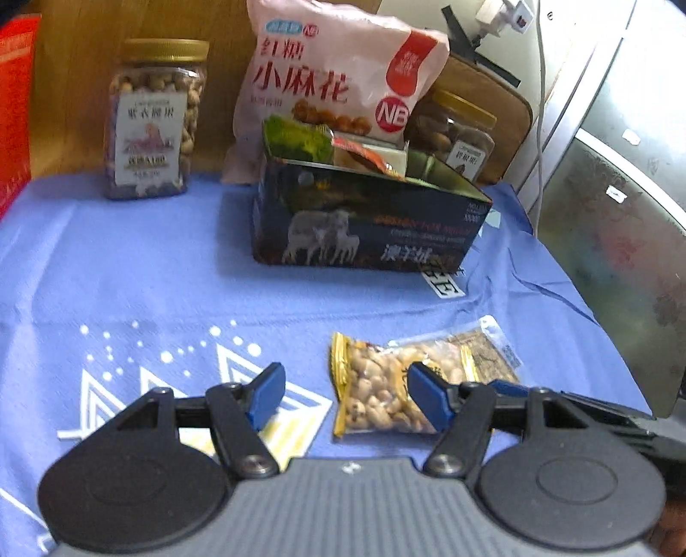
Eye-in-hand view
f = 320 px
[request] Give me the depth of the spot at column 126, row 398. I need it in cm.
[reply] Estimated at 12.5 centimeters.
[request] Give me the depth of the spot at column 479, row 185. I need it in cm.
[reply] Estimated at 55.8 centimeters.
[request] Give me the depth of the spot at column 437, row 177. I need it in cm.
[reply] Estimated at 34.6 centimeters.
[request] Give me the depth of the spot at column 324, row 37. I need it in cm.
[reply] Estimated at 23.7 centimeters.
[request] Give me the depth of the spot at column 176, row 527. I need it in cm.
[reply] Estimated at 3.7 centimeters.
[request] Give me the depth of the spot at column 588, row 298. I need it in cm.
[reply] Estimated at 48.2 centimeters.
